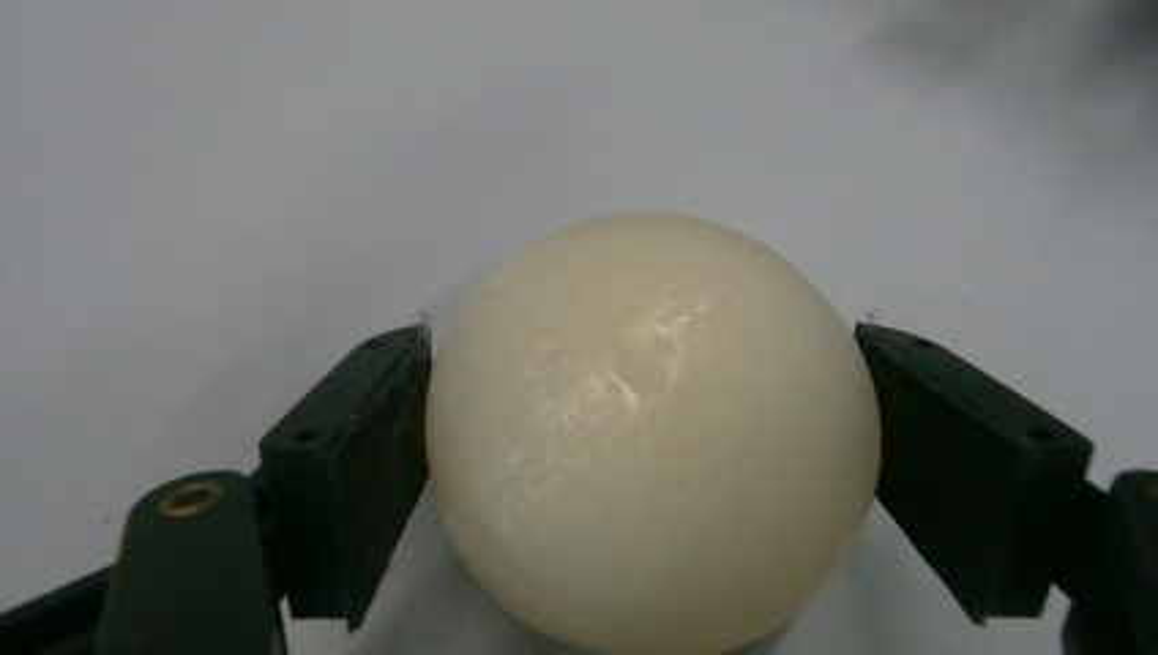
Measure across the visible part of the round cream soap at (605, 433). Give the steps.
Physical size ≈ 6.0 cm
Edges: (427, 433), (878, 433)
Size in the image = 878 - 427 = 451 px
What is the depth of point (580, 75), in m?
0.158
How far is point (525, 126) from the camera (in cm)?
15.0
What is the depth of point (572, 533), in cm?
6.8
